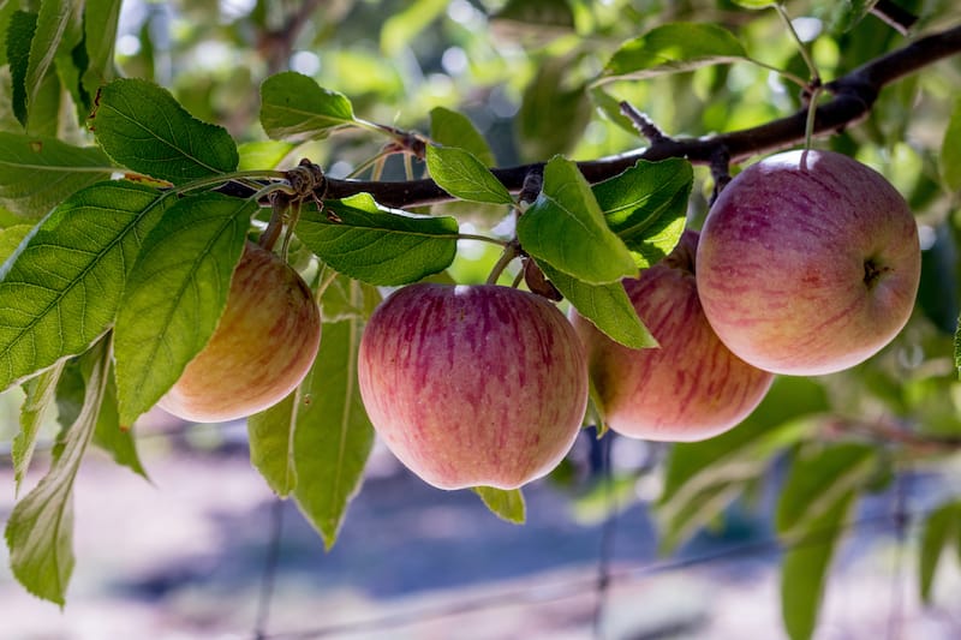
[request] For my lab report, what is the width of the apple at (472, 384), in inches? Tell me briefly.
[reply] Roughly 2.7 in.
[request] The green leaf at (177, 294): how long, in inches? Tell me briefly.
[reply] Probably 2.8 in.
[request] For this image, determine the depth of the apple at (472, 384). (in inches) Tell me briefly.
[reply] 18.0 in or so.
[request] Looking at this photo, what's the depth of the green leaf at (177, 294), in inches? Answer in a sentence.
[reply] I'd estimate 16.1 in.
